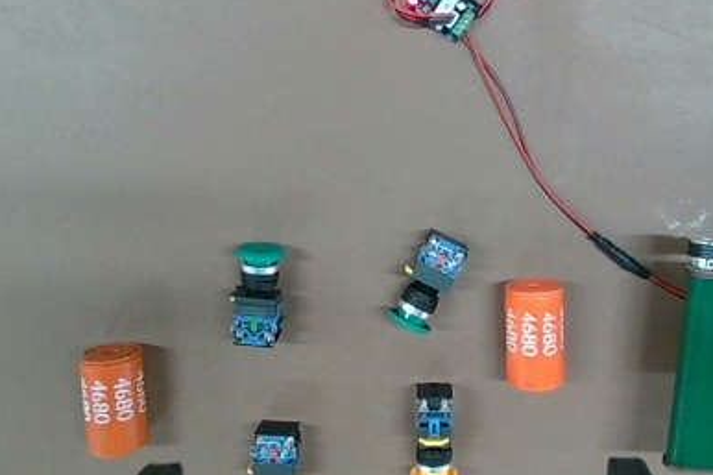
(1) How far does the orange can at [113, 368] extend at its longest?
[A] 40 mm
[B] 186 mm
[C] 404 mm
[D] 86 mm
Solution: D
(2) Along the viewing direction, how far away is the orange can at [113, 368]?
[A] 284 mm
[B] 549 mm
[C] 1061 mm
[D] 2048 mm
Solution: B
